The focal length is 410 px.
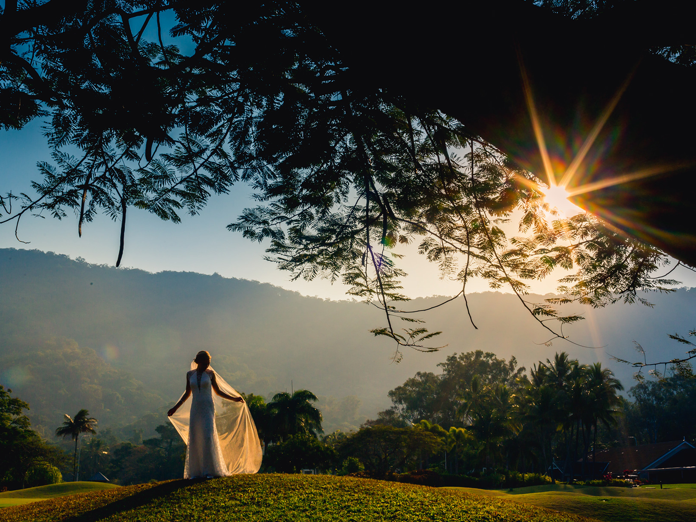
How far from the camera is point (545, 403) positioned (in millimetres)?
34659

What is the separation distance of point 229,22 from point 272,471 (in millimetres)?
31525

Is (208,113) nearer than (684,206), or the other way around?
(684,206)

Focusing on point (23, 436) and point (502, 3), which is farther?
point (23, 436)

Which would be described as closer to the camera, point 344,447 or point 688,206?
point 688,206

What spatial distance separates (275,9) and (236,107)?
1196 millimetres

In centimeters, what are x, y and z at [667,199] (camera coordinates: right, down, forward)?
(90, -17, 115)

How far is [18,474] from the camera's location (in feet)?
108

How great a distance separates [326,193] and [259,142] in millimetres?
1539

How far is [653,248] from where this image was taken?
5.34m

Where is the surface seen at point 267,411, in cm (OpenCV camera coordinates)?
(-646, 1197, 3249)

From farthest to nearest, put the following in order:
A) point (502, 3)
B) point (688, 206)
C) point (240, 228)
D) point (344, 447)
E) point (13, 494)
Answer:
point (344, 447) > point (13, 494) > point (240, 228) > point (502, 3) > point (688, 206)

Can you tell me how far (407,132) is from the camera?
4.61 m

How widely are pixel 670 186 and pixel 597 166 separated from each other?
202mm

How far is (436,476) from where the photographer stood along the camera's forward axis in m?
21.2

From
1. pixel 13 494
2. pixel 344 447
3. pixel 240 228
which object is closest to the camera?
pixel 240 228

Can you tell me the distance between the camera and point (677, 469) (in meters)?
33.8

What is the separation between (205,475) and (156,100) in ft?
20.7

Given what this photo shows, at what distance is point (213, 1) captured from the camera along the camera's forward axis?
2.86m

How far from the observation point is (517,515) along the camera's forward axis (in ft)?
21.1

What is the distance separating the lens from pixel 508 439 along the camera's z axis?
37.6m

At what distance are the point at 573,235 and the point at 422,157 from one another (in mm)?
2452

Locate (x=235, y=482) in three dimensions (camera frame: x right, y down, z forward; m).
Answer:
(-1.83, 3.59, 6.60)
